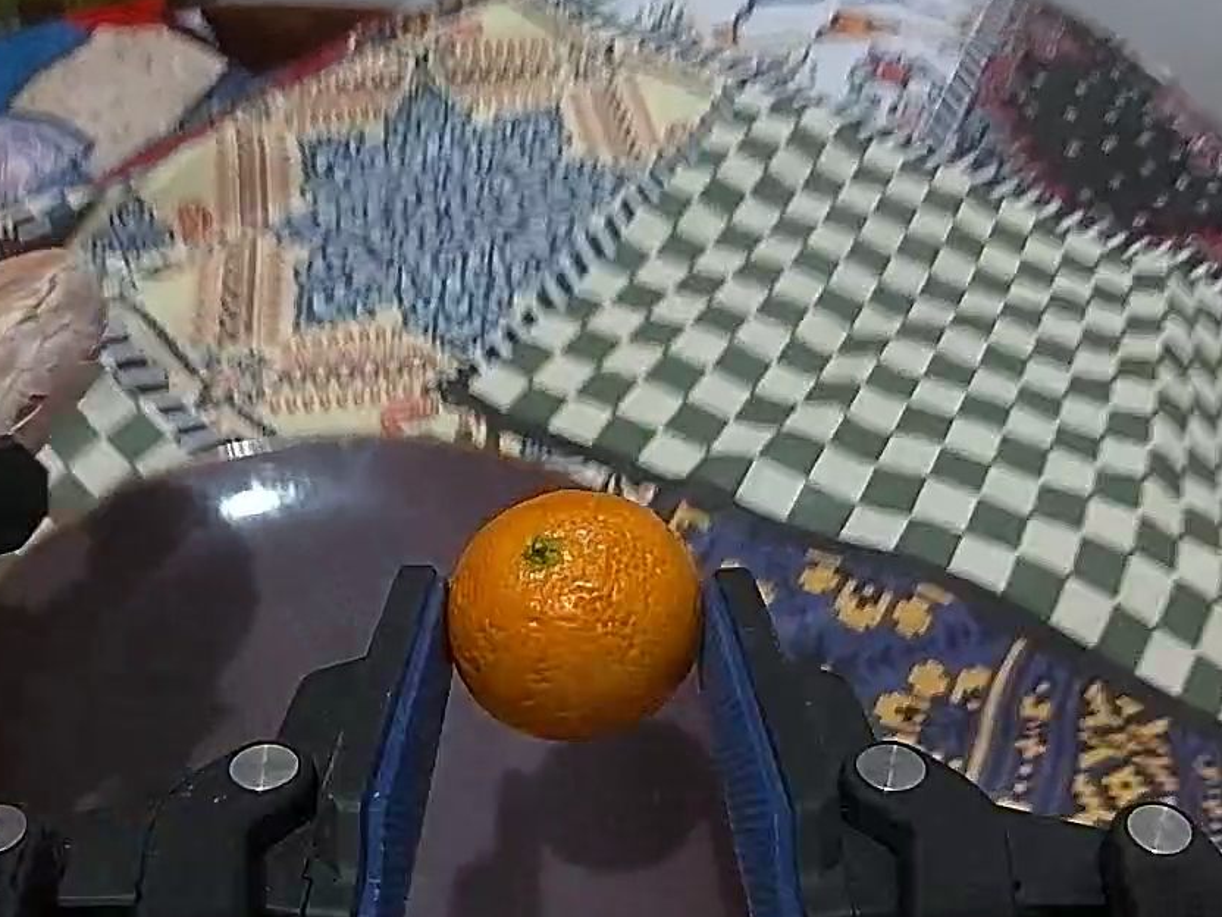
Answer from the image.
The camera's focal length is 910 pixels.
measured distance the small orange mandarin at (x=572, y=607) to the patchwork cloth at (x=873, y=349) = 192 mm.
which nearer the small orange mandarin at (x=572, y=607) vs the patchwork cloth at (x=873, y=349) = The small orange mandarin.
the small orange mandarin at (x=572, y=607) measured width = 31 mm.
